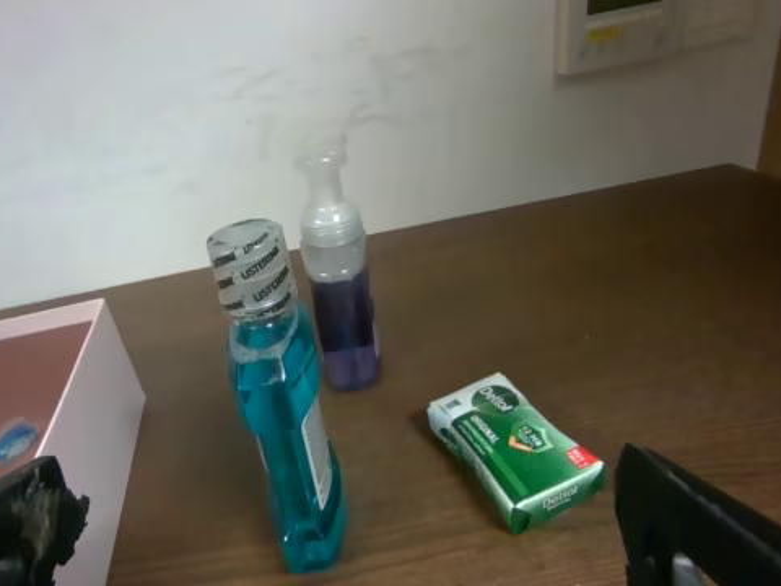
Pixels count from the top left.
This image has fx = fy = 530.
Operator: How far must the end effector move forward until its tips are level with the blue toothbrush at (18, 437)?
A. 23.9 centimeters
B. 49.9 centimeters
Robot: A
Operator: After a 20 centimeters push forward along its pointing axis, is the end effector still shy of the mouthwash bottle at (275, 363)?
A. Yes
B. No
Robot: B
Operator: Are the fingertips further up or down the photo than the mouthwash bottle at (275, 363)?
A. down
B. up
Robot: A
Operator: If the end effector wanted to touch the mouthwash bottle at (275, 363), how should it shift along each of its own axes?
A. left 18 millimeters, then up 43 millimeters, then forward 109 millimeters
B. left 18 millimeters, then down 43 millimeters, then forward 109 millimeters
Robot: B
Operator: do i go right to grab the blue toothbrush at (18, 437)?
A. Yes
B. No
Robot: B
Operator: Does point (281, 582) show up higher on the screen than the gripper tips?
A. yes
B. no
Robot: B
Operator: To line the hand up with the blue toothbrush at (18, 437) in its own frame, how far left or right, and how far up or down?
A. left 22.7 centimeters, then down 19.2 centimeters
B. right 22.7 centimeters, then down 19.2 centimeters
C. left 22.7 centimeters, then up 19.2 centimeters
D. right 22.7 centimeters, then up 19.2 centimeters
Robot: A
